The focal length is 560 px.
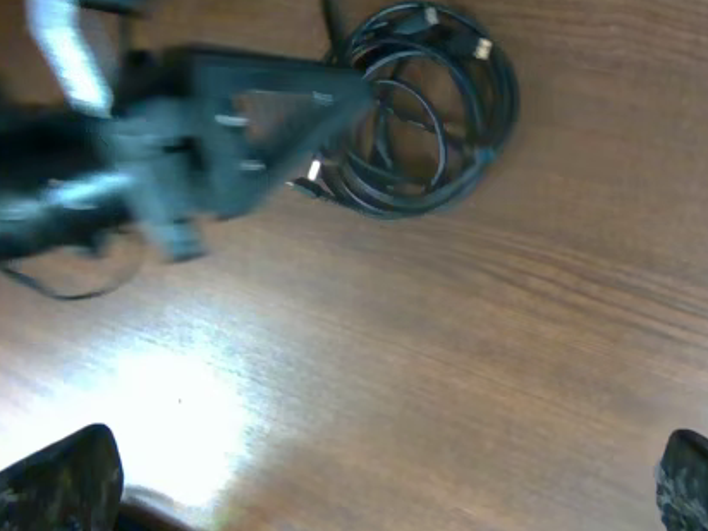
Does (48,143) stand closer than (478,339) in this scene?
Yes

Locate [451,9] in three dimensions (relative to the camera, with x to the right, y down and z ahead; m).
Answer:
(0.067, -0.177, 0.380)

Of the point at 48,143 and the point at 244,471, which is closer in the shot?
the point at 48,143

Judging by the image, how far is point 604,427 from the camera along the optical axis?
1.205 feet

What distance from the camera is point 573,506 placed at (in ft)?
1.250

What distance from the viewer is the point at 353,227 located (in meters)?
0.431

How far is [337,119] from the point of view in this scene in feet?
0.829

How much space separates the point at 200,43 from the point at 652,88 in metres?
0.352

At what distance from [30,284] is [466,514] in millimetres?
481

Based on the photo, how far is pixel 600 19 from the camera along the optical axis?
345mm

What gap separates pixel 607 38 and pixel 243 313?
1.128ft

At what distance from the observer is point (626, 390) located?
0.359m

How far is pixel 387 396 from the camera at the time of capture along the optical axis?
17.03 inches

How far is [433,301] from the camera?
40.9 cm

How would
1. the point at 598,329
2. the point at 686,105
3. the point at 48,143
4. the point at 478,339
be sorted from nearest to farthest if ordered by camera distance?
the point at 48,143 → the point at 686,105 → the point at 598,329 → the point at 478,339

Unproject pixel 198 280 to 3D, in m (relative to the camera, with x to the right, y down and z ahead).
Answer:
(-0.135, 0.013, 0.498)

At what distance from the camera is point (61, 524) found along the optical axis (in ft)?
0.271

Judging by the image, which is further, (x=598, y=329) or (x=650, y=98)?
(x=598, y=329)

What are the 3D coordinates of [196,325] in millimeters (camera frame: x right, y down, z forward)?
(-138, 53, 503)

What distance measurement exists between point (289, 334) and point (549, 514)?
0.239m

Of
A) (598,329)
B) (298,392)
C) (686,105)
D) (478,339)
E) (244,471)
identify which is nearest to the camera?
(686,105)

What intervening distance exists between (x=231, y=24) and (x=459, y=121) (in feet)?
0.692

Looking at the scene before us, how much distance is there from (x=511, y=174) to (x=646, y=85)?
0.100 meters
